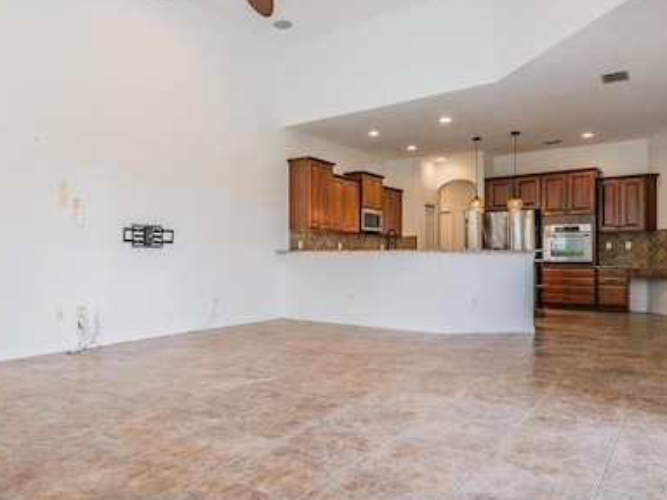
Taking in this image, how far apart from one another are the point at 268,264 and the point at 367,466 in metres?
5.51

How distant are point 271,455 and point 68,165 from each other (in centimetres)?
393

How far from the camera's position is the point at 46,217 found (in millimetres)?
4715

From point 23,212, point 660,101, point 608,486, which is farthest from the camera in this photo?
point 660,101

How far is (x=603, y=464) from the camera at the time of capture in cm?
249

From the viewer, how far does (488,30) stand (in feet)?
19.9

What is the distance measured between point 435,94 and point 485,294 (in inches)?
104

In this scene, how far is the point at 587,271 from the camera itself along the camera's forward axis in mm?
9463

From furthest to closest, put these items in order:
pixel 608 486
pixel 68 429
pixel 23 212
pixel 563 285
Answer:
pixel 563 285, pixel 23 212, pixel 68 429, pixel 608 486

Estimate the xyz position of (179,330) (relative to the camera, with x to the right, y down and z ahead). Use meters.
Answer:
(-1.96, 1.02, 6.15)

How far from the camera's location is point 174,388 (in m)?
3.63

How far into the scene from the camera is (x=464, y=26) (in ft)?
20.5

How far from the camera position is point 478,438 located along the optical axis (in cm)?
278

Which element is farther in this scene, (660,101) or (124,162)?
(660,101)

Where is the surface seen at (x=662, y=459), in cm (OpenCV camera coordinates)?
(157, 101, 258)

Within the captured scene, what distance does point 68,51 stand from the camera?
491cm

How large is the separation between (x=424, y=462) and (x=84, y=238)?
13.8 feet

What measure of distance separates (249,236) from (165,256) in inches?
61.9

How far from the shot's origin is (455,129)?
27.3 feet

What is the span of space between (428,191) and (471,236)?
7.86 ft

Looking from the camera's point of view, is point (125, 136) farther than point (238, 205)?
No

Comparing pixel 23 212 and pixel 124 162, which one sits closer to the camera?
pixel 23 212

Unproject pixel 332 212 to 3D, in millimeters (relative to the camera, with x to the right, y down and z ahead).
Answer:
(-55, -624, 8439)
